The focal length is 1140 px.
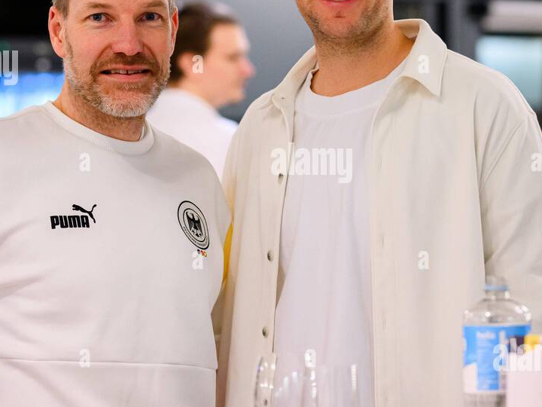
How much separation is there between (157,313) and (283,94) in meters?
0.68

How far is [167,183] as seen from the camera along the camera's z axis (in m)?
2.23

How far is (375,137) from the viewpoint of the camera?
93.5 inches

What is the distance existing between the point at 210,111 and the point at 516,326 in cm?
266

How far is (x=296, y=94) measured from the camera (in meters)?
2.60

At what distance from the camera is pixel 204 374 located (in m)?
2.18

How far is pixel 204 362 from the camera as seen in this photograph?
7.15 ft

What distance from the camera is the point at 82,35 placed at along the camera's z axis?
2216mm

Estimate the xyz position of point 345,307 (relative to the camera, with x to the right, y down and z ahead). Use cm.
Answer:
(15, 21, 234)

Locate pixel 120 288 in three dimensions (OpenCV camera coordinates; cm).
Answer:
(-27, 15, 208)

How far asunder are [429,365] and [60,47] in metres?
0.97

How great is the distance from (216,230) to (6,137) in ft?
1.56

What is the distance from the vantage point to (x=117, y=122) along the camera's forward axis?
7.20 ft

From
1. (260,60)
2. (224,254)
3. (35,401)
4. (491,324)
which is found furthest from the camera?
(260,60)

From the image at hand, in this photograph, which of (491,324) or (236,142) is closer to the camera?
(491,324)

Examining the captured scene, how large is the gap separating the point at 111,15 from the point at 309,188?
0.56 meters

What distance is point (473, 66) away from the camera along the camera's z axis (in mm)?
2459

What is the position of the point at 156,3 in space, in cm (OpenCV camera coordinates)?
(-22, -39, 224)

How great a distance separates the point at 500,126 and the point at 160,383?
873mm

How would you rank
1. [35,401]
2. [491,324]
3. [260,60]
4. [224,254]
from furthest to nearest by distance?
[260,60]
[224,254]
[35,401]
[491,324]

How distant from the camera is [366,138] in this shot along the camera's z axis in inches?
95.4

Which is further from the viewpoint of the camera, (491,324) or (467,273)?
(467,273)
